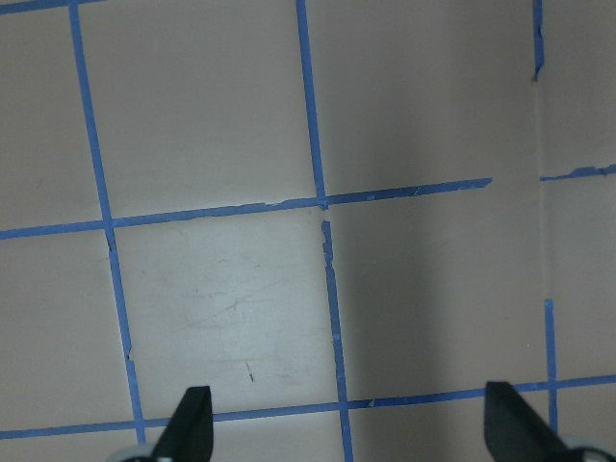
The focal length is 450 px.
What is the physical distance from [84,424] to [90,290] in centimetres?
16.6

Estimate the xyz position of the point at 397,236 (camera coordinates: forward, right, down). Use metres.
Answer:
(0.498, 0.097, 0.004)

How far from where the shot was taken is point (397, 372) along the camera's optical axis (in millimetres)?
517

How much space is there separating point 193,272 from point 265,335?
108 millimetres

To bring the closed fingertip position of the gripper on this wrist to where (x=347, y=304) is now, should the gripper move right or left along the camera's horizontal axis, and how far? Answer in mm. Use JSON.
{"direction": "right", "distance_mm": 30}

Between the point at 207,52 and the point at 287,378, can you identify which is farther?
the point at 287,378

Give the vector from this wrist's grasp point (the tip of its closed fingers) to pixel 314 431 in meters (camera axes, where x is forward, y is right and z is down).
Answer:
(0.367, -0.008, 0.177)

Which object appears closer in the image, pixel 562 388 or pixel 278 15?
pixel 278 15

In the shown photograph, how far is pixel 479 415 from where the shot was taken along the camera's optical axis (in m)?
0.521

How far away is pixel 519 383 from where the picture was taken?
1.692 ft

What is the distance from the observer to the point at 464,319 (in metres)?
0.508

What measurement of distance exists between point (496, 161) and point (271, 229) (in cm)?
25.7

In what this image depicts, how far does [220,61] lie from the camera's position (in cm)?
47.8

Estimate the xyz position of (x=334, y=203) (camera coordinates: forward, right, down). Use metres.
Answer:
(0.494, 0.026, -0.033)

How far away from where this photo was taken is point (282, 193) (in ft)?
1.621

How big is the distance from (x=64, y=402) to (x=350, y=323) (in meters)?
0.353

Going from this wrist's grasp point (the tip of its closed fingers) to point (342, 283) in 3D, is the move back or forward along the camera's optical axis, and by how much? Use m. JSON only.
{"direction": "forward", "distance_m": 0.345}

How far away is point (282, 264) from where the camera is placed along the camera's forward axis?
504mm

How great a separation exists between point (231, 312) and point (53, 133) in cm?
27.9

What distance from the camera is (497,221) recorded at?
494 millimetres

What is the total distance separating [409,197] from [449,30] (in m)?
0.180

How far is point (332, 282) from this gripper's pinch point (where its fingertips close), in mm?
345

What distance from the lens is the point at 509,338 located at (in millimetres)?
509

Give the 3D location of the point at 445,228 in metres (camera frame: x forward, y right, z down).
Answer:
(0.496, 0.149, -0.005)

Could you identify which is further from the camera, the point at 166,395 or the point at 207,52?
the point at 166,395
